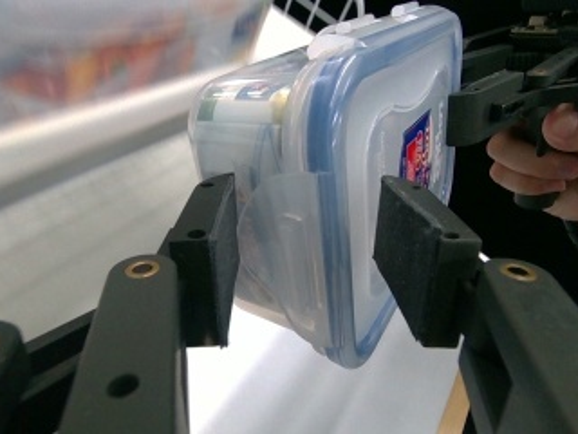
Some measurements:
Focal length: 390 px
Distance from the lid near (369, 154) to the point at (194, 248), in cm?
About 6.0 centimetres apart.
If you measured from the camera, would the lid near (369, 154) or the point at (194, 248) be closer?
The point at (194, 248) is closer to the camera.
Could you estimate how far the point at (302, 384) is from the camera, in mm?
The point at (302, 384) sits about 344 millimetres away.
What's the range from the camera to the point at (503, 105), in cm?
16.7 centimetres or so.
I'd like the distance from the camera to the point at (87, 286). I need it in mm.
311 millimetres.
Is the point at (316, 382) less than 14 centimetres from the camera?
no
